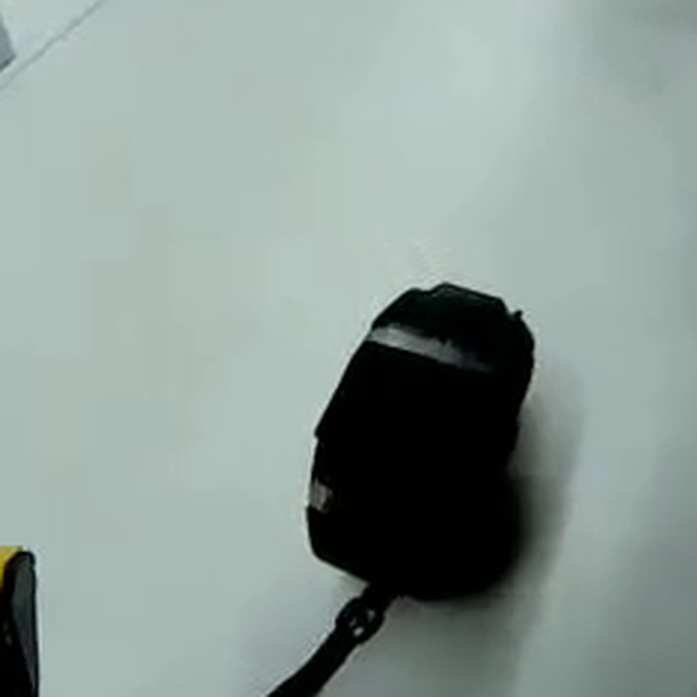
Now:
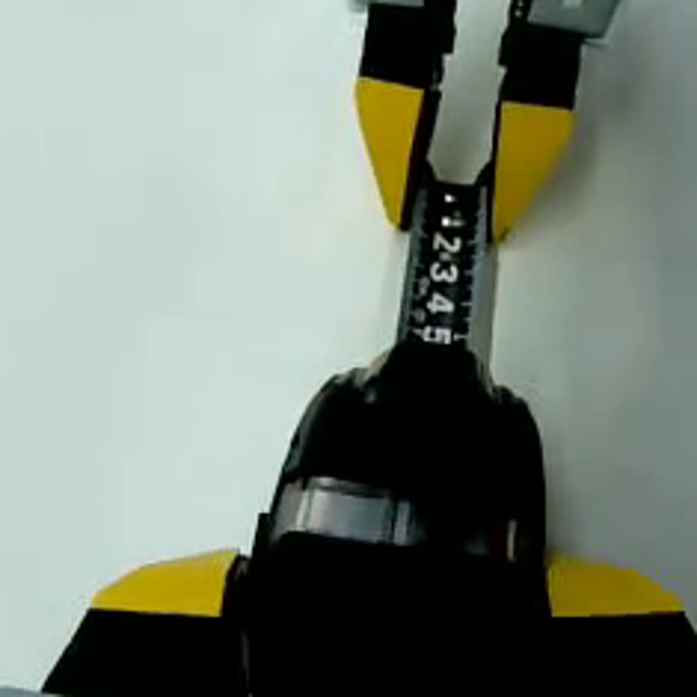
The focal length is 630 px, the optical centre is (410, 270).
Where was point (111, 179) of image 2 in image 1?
[274, 172]
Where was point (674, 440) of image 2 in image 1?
[663, 422]
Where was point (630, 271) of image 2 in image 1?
[650, 299]
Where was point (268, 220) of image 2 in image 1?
[390, 220]
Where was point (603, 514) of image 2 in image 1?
[597, 462]
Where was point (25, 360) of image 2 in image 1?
[183, 280]
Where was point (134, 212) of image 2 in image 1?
[290, 197]
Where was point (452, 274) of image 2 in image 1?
moved
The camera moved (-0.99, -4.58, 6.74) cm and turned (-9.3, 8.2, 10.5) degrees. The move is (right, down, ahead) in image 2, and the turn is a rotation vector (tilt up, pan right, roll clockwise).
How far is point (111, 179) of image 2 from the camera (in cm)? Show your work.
Same point in image 1: (274, 172)
Lens distortion: too large to triangulate
Estimated depth ~ 21.6 cm
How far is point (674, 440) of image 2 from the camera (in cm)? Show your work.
Same point in image 1: (663, 422)
Lens distortion: too large to triangulate
Estimated depth ~ 17.2 cm
